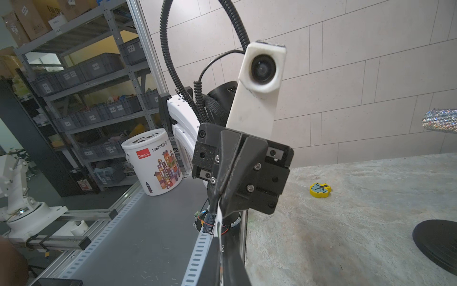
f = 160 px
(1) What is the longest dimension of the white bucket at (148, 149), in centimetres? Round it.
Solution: About 27 centimetres.
